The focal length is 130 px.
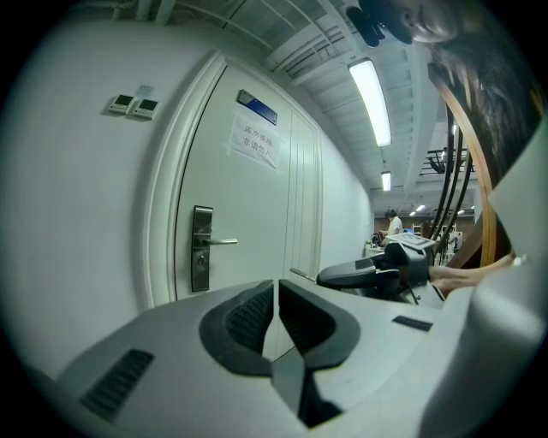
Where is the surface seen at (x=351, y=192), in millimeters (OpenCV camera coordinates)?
(1054, -348, 1573)

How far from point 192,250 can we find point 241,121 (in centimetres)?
60.2

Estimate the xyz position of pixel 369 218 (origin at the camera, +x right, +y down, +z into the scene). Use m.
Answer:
(2.202, 0.020, 2.565)

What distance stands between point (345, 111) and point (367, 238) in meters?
2.48

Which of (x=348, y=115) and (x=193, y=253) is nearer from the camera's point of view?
(x=193, y=253)

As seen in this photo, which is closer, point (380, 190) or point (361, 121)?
point (361, 121)

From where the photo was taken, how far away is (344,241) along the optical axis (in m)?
1.38

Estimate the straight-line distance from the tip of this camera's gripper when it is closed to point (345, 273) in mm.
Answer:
83

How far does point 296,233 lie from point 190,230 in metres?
0.57

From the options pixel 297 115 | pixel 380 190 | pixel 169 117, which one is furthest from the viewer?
pixel 380 190

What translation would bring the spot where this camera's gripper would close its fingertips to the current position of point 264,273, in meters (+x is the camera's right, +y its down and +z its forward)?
(-0.054, 0.225, 0.503)

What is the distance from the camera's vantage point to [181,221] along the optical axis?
38.1 cm

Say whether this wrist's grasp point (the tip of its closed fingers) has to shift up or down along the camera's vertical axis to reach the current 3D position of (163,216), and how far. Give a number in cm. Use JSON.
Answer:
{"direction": "up", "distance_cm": 5.6}

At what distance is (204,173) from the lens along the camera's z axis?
16.93 inches

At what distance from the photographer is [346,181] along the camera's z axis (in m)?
1.43

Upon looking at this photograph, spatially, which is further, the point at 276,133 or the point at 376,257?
the point at 276,133

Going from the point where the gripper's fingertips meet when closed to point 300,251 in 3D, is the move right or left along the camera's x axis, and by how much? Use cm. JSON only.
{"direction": "right", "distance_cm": 16.9}

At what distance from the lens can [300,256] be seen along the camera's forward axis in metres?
0.80

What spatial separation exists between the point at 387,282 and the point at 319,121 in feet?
4.67

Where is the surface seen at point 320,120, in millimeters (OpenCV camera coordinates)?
(473, -981, 1071)

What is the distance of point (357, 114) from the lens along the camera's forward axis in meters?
1.09

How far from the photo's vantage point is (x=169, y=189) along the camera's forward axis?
350 millimetres

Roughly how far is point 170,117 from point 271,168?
0.49 m

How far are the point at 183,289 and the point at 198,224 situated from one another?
0.24 m

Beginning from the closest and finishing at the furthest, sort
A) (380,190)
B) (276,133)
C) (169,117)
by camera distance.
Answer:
(169,117) < (276,133) < (380,190)

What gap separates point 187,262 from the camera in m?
0.39

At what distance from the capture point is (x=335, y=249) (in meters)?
1.18
